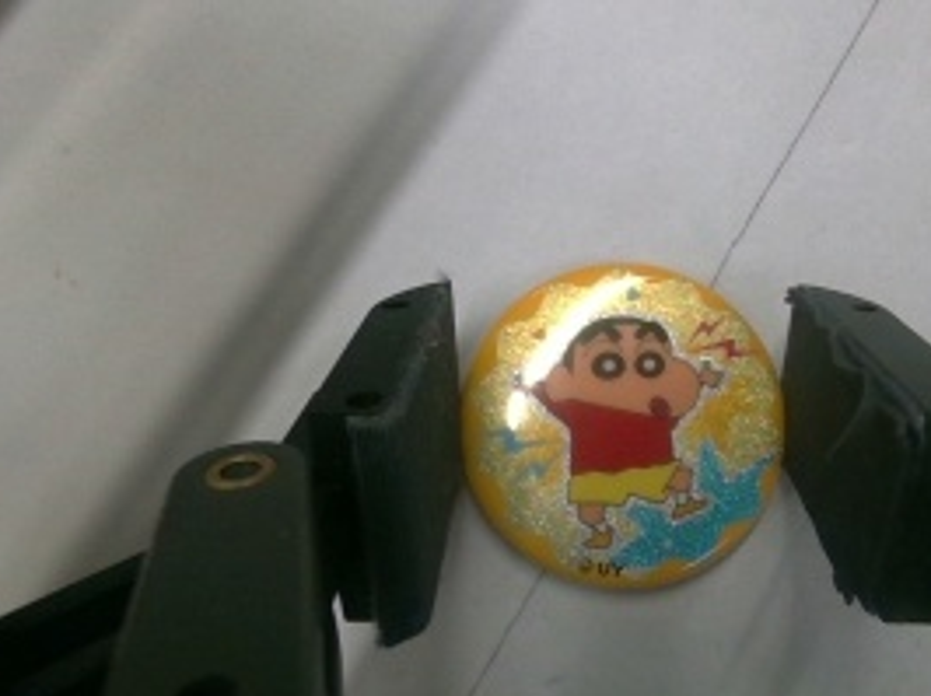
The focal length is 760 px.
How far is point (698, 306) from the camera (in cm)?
9.6
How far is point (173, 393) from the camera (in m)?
0.11
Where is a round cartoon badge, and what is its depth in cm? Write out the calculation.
Position in the image: (624, 393)
Endpoints: (463, 426), (782, 426)
Size in pixels = 782 - 463 = 319 px
Actual size ≈ 4.0 cm
Depth = focal length · actual size / size in pixels = 760 · 4.0 / 319 = 9.5 cm
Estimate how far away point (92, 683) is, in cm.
6.2
